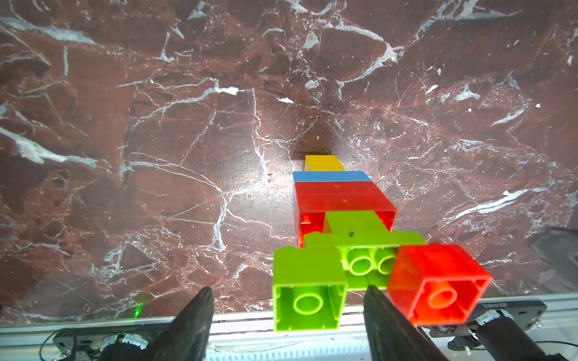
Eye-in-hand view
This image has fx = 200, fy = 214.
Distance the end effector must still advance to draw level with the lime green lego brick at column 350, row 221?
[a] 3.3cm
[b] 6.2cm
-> [a] 3.3cm
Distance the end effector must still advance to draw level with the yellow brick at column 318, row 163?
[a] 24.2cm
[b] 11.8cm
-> [b] 11.8cm
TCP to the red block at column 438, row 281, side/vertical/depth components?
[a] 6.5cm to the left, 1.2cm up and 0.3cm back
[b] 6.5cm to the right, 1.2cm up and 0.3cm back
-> [b] 6.5cm to the right, 1.2cm up and 0.3cm back
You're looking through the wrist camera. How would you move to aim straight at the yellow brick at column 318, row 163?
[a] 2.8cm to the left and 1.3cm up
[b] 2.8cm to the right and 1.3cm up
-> [b] 2.8cm to the right and 1.3cm up
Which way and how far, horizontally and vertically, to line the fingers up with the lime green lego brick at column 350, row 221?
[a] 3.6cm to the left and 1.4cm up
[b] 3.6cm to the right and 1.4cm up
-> [b] 3.6cm to the right and 1.4cm up
